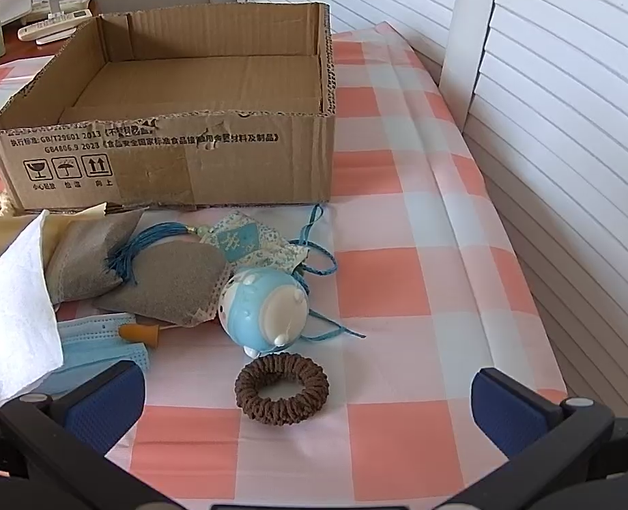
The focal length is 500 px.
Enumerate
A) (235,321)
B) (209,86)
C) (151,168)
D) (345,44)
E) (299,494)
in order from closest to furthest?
1. (299,494)
2. (235,321)
3. (151,168)
4. (209,86)
5. (345,44)

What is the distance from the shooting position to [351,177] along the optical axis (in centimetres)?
39.4

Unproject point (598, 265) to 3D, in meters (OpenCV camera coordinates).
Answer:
(0.257, 0.010, 0.408)

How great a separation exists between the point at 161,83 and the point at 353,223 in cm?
26.7

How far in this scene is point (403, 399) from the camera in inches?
10.38

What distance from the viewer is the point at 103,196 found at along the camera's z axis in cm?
35.2

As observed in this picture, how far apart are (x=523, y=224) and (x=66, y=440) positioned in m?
0.491

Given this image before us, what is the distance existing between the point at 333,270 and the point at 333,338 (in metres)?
0.051

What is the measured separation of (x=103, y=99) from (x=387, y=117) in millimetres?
279

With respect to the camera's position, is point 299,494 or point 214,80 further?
point 214,80

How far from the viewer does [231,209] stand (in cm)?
36.8

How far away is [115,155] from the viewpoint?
32.6cm

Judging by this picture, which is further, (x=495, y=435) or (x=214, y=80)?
(x=214, y=80)

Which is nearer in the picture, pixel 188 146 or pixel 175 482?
pixel 175 482

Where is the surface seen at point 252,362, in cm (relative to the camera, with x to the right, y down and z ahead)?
(-3.3, 5.8, 26.8)

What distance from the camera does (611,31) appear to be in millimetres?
315

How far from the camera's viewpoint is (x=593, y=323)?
16.95 inches

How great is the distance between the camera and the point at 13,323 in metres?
0.222

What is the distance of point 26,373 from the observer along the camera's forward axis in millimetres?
208

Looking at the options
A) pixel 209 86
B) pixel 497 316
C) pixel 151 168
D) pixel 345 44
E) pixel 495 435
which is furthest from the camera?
pixel 345 44

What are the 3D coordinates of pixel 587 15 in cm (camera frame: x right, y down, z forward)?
(21.9, -19.1, 33.0)

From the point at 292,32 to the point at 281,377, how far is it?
1.275 ft

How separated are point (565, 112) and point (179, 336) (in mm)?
358
